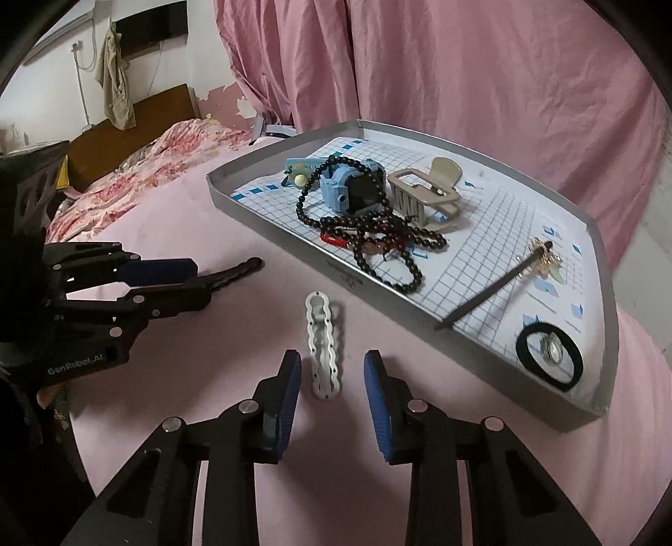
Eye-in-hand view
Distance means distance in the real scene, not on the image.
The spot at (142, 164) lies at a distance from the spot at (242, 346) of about 190.3 cm.
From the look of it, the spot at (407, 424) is 6.9 cm from the camera.
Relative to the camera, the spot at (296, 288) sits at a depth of 16.1 cm.
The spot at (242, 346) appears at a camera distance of 13.7 cm.
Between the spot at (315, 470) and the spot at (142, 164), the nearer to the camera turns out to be the spot at (315, 470).
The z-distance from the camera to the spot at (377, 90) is 58.0 cm.
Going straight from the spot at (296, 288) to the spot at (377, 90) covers 74.2 cm.
